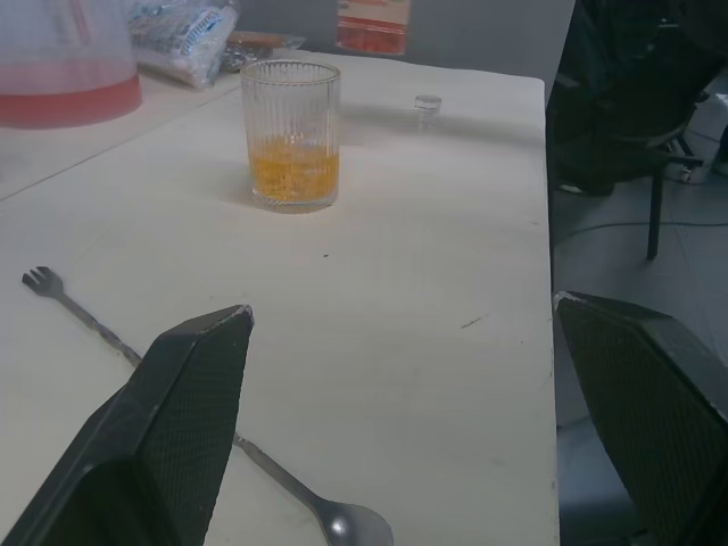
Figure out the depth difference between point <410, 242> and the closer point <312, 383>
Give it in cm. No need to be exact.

10

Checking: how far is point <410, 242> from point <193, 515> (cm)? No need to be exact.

26

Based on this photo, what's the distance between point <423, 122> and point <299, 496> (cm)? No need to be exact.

42

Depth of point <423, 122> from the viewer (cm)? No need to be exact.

49

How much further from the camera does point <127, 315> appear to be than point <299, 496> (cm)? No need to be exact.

7

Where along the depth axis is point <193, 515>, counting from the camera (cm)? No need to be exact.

7

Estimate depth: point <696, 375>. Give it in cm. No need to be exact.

6

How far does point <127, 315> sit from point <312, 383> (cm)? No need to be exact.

11

